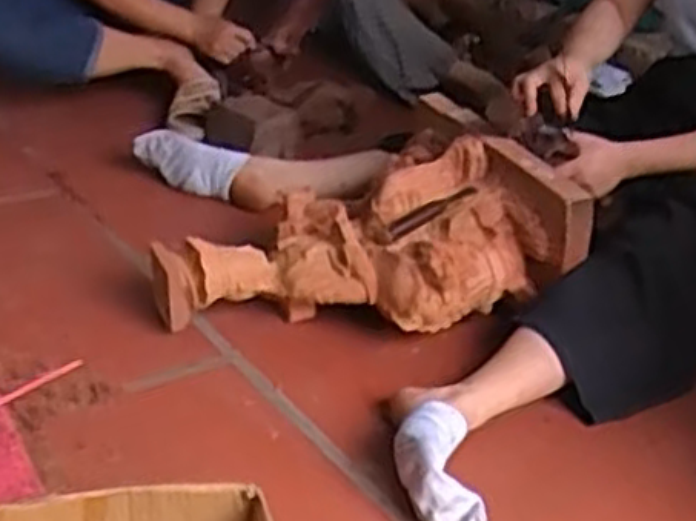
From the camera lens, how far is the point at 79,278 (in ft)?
4.50

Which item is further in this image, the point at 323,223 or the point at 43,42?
the point at 43,42

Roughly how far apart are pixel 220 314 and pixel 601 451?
1.615ft

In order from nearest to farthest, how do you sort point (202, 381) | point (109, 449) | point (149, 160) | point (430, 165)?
1. point (109, 449)
2. point (202, 381)
3. point (430, 165)
4. point (149, 160)

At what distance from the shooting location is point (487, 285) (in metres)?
1.28

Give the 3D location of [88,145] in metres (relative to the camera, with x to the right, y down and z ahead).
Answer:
(-0.419, -0.186, 1.667)

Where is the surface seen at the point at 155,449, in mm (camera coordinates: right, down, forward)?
(-203, 200, 1097)

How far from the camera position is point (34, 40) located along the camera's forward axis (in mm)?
1597

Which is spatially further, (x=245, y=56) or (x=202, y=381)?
(x=245, y=56)

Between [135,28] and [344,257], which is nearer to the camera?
[344,257]

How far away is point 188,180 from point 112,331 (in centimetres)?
32.9

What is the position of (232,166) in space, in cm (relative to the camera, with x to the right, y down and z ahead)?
(-17.6, -14.3, 157.1)

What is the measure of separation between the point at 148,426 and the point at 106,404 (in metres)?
0.06

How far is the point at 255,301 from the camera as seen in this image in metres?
1.30

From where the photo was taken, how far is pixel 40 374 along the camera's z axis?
3.849ft

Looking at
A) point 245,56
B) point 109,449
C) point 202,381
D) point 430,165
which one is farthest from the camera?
point 245,56

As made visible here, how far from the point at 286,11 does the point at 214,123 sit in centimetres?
27.3

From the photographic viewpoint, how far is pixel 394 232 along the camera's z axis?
1.30 meters

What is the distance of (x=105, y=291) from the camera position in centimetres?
136.2

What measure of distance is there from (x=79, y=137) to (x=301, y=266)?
603mm

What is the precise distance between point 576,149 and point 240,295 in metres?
0.50

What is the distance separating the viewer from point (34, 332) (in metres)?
1.32

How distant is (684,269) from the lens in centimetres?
125.4
